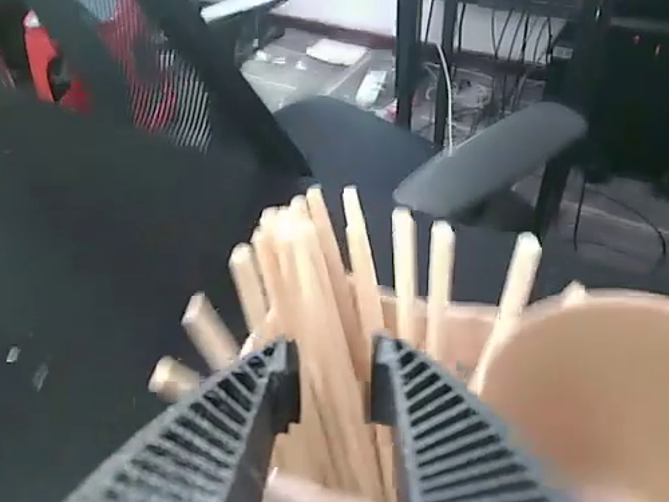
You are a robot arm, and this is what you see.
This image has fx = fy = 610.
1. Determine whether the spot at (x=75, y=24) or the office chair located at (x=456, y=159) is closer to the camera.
The spot at (x=75, y=24).
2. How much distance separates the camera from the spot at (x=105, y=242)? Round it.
Around 46 centimetres.
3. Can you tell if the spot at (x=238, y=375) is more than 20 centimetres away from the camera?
No.
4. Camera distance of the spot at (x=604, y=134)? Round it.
Around 162 centimetres.
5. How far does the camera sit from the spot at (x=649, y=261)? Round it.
Around 138 centimetres.
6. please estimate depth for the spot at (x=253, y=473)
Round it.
Around 10 centimetres.
